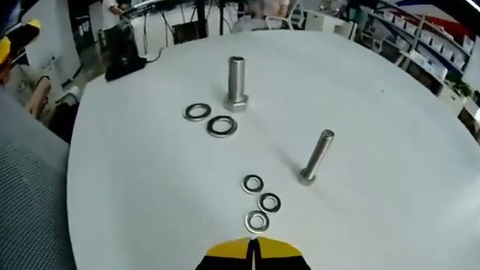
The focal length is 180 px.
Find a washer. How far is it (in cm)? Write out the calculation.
Pixel: (257, 221)
Edge pixels: (244, 222), (269, 222)
Apparent span = 269 - 244 = 25 px
True span ≈ 2.0 cm
Depth = focal length * true span / apparent span = 180 * 2.0 / 25 = 14.4 cm
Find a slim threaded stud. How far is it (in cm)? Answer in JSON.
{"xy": [317, 157], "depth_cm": 13.6}
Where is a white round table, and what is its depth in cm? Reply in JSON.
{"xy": [389, 237], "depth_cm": 12.5}
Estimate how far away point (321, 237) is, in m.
0.131
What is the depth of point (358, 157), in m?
0.186
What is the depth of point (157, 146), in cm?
18.4
